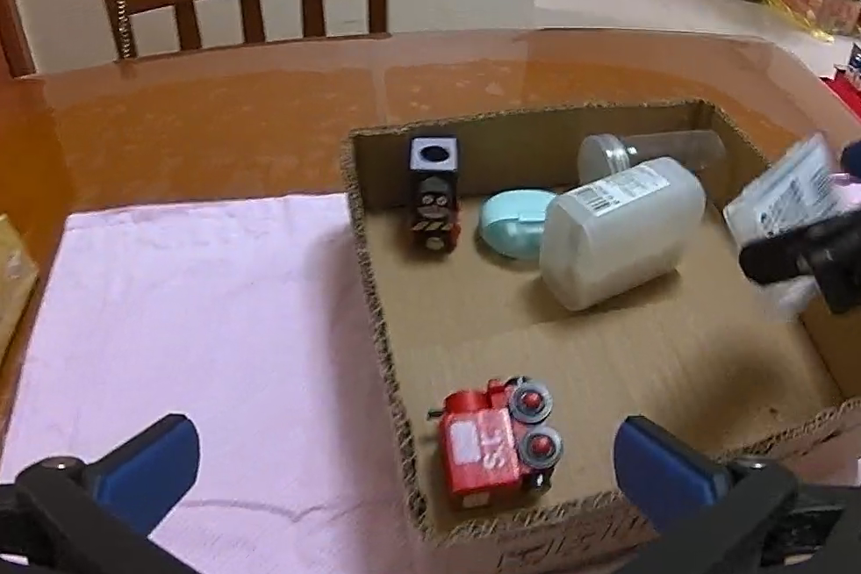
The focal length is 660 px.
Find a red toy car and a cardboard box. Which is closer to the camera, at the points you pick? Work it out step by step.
Red toy car: at (499, 443), depth ≈ 25.9 cm
Cardboard box: at (689, 348), depth ≈ 32.7 cm
Compare the depths: 25.9 < 32.7
Closer to the camera: red toy car
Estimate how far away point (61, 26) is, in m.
1.937
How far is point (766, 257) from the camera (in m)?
0.213
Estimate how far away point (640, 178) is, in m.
0.328
